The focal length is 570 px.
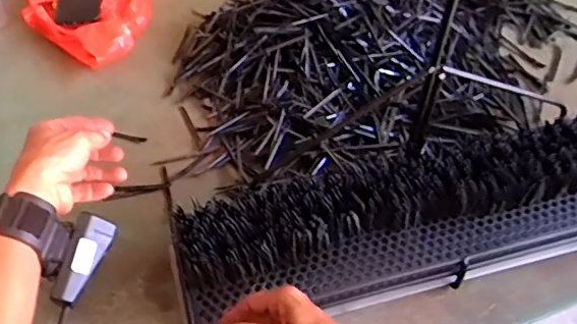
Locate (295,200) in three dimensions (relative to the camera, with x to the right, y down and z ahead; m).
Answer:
(0.007, 0.042, 0.633)

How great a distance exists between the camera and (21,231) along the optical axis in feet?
1.282

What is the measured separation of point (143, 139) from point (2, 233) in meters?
0.442

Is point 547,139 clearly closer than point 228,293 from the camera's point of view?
No

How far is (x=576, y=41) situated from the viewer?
95.6 cm

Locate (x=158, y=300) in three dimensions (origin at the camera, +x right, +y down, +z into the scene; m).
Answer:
(-0.158, 0.166, 0.685)

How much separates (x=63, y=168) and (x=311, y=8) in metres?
0.513

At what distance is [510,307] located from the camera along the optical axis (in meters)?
0.686

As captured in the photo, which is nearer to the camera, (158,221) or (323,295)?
(323,295)

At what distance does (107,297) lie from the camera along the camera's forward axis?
68.3 centimetres

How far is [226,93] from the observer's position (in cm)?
86.4

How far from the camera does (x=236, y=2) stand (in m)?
0.911

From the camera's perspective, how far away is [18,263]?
39.4 cm

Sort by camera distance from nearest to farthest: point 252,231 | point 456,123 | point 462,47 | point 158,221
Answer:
point 252,231 → point 158,221 → point 456,123 → point 462,47

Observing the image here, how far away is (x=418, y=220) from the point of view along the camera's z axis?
2.181ft

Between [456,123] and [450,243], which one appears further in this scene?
[456,123]

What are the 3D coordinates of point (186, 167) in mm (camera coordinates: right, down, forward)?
(-146, 8, 801)

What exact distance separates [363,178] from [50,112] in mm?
503

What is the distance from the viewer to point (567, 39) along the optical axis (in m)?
0.964

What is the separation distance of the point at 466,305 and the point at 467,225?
0.309 ft

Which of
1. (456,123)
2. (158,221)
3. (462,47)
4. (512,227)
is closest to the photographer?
(512,227)

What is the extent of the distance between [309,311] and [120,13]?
637mm

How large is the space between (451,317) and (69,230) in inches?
17.58
